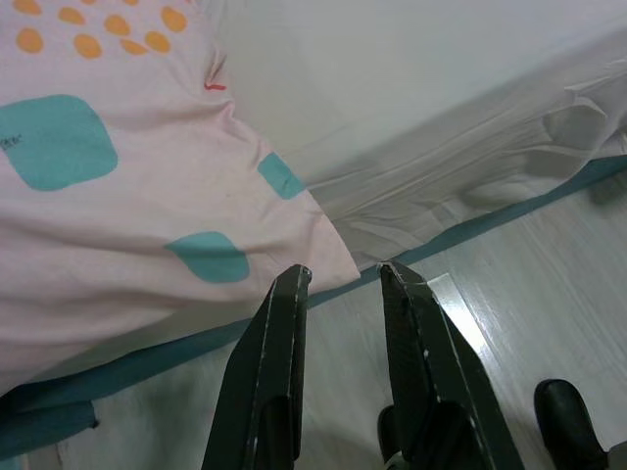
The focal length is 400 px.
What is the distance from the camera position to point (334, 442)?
639mm

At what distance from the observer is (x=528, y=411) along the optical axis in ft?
2.043

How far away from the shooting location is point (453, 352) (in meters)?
0.075

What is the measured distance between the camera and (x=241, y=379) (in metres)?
0.072

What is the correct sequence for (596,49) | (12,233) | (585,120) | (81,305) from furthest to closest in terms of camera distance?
(585,120) → (596,49) → (81,305) → (12,233)

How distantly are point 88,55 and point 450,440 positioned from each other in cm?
25.3

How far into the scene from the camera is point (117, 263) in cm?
21.3

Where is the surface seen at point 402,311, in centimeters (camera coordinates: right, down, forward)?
(1.9, 1.8, 8.9)

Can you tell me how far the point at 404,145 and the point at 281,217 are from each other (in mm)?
135

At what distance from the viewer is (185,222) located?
212 millimetres

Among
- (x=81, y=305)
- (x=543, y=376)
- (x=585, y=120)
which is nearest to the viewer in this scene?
(x=81, y=305)

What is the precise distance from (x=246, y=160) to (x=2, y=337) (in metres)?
0.168

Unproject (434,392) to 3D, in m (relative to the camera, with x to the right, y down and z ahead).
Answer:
(0.020, 0.028, 0.068)

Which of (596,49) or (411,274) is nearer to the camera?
(411,274)

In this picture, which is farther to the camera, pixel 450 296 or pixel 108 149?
pixel 450 296

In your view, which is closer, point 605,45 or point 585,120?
point 605,45

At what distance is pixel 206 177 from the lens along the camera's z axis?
223mm

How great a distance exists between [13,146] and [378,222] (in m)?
0.293

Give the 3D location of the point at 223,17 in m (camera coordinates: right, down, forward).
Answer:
(-0.080, -0.186, 0.345)

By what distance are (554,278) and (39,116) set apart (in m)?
0.742

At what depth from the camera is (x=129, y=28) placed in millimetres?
235

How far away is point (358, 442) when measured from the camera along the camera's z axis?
0.636 metres

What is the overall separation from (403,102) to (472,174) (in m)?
0.130
